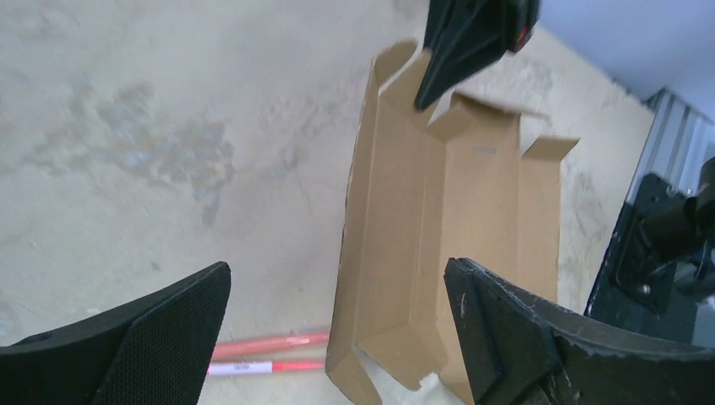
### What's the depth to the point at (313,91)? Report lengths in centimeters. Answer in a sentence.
In this image, the depth of the point at (313,91) is roughly 42.6 centimeters.

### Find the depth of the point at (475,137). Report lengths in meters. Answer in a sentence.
From where the picture was taken, the point at (475,137) is about 0.402 meters away.

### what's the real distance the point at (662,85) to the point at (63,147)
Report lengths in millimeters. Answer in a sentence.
The distance from the point at (662,85) to the point at (63,147) is 837 millimeters.

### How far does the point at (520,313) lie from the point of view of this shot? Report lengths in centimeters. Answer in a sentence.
Along the camera's viewing axis, the point at (520,313) is 9.5 centimeters out.

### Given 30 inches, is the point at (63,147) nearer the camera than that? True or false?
true

